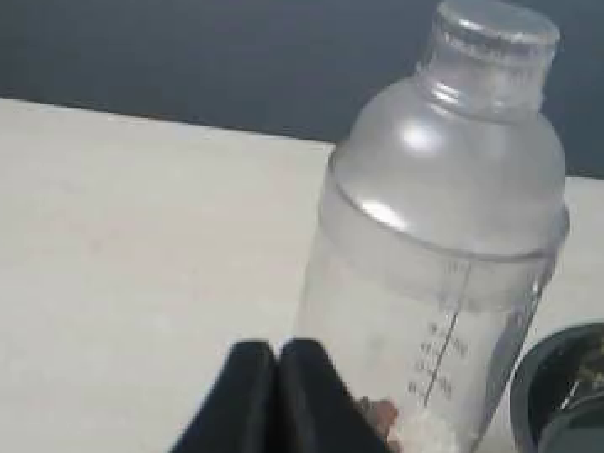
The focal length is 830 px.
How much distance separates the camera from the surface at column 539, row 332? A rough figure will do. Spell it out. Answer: twenty-one inches
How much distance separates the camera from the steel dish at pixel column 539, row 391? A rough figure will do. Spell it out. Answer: seventeen inches
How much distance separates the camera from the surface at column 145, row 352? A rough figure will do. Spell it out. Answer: seventeen inches
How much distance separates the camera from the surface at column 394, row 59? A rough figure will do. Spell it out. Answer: thirty-nine inches
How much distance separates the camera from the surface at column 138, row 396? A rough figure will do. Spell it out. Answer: sixteen inches
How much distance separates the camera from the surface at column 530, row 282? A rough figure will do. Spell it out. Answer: eleven inches
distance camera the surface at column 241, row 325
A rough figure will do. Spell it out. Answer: nineteen inches
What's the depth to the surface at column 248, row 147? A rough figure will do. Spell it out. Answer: twenty-seven inches
